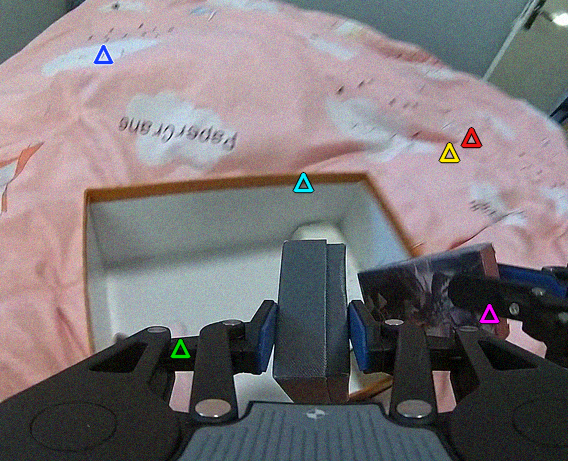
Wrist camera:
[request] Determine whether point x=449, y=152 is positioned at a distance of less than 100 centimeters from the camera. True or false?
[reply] true
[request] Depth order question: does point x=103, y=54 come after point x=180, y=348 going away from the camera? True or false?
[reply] true
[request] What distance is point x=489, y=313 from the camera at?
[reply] 13.7 centimeters.
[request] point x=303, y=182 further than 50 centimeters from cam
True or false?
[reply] false
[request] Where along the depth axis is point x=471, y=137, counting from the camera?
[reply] It's 75.7 centimeters away.
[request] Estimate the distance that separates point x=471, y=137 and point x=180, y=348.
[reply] That's roughly 87.7 centimeters.
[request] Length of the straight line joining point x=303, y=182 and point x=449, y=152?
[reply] Approximately 42.0 centimeters.
